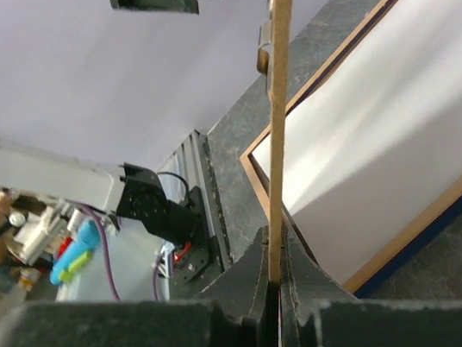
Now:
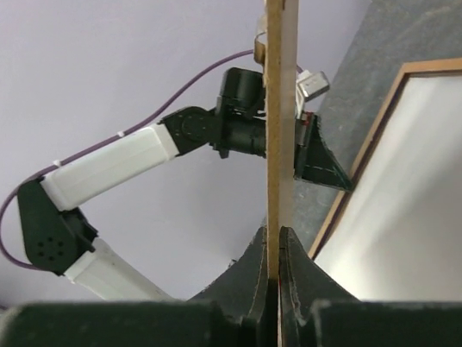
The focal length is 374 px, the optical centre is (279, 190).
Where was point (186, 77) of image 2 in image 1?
out of view
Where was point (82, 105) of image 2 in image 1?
out of view
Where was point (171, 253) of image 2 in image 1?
[130, 103]
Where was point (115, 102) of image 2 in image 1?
out of view
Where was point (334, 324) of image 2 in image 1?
on the gripper
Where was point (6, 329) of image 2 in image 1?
on the gripper
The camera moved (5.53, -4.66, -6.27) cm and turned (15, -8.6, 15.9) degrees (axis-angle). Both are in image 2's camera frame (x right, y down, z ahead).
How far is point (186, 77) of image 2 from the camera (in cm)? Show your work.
Same point in image 1: out of view, so can't triangulate
Estimated depth ≈ 80.3 cm
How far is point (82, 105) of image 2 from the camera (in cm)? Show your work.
Same point in image 1: out of view, so can't triangulate
Estimated depth ≈ 76.6 cm
